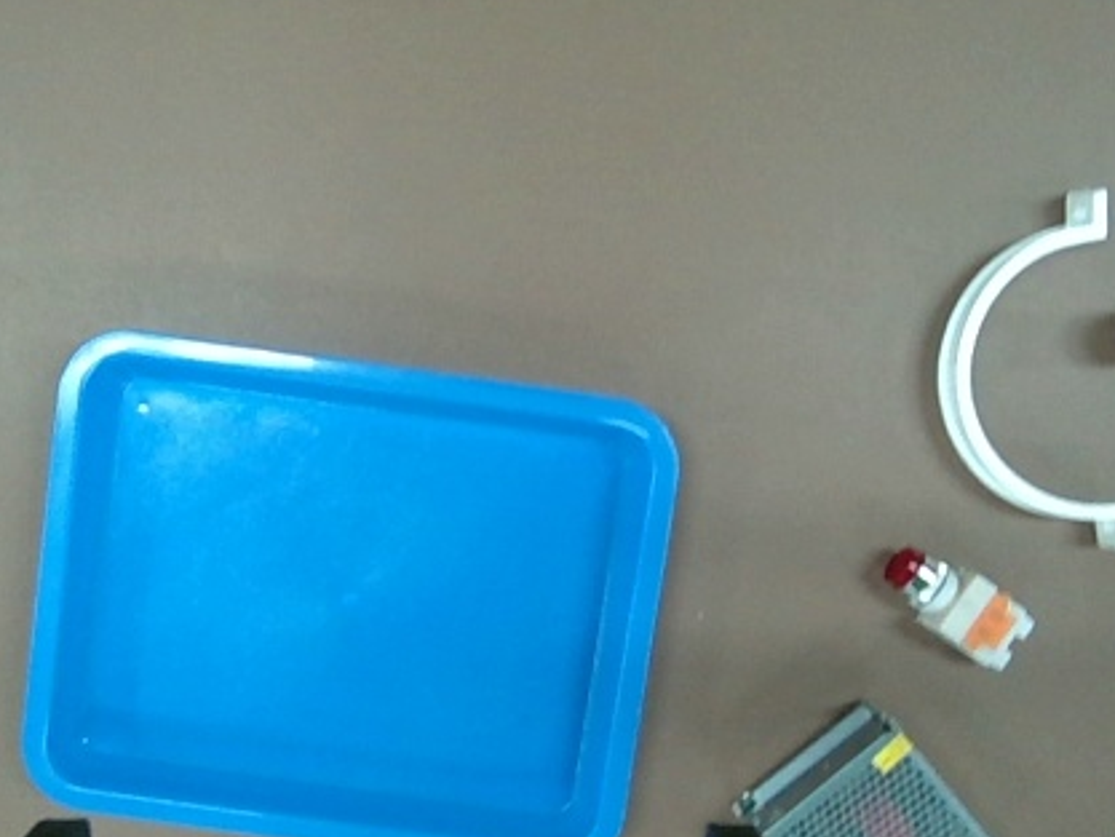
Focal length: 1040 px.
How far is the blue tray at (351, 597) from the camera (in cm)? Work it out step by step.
Actual size: about 32.9 cm
Edge pixels: (44, 563), (648, 644)
Size in the image = sqrt((648 - 44)^2 + (644 - 563)^2) = 609 px
Depth = focal length * actual size / size in the image = 1040 * 32.9 / 609 = 56.2 cm
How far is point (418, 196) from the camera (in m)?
0.57
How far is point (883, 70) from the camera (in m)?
0.57
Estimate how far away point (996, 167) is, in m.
0.57
